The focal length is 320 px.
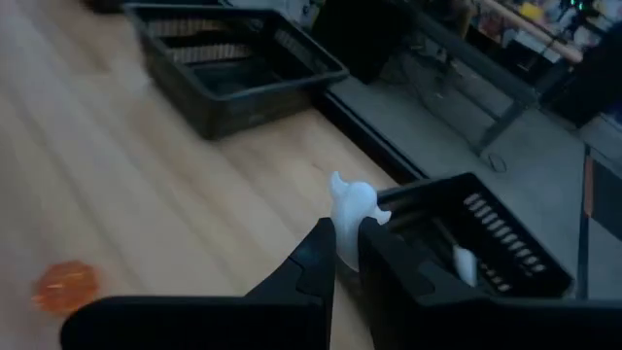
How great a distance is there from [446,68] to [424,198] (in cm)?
284.8

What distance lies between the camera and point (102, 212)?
177 mm

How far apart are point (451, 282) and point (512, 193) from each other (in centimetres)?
257.7

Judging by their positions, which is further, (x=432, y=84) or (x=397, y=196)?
(x=432, y=84)

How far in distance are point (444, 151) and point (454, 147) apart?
0.157 meters

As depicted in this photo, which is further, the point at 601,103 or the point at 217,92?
the point at 601,103

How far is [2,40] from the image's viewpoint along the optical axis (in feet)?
0.744

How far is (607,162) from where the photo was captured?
3.658m

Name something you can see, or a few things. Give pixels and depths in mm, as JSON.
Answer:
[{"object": "small white ghost-shaped trinket", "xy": [352, 206], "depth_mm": 113}]

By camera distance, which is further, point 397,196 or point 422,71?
point 422,71

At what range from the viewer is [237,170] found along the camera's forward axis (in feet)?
0.779

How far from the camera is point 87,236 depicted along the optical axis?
165 millimetres

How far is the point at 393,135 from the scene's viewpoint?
2.041 meters

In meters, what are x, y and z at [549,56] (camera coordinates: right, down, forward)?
(1.539, -0.780, 2.052)

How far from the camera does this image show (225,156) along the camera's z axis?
0.242 meters

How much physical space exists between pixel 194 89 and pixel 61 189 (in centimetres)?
9.5

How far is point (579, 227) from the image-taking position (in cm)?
232.3

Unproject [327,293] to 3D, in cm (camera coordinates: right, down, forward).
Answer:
(0.3, 2.3, 6.3)
